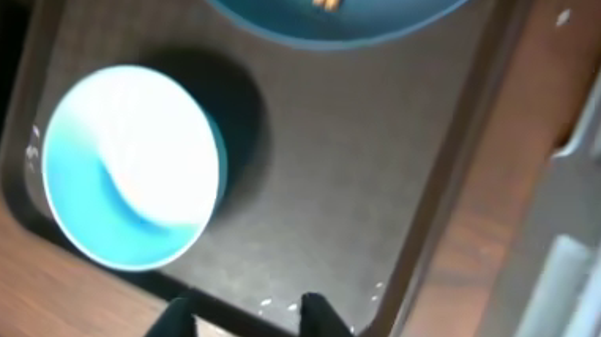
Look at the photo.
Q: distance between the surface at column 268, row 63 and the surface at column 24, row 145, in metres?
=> 0.197
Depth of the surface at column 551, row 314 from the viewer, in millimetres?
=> 231
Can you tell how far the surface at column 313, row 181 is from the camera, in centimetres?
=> 31.6
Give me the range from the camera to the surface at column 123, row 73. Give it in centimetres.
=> 28.7
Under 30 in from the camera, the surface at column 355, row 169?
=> Yes
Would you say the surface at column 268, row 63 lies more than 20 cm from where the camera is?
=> Yes
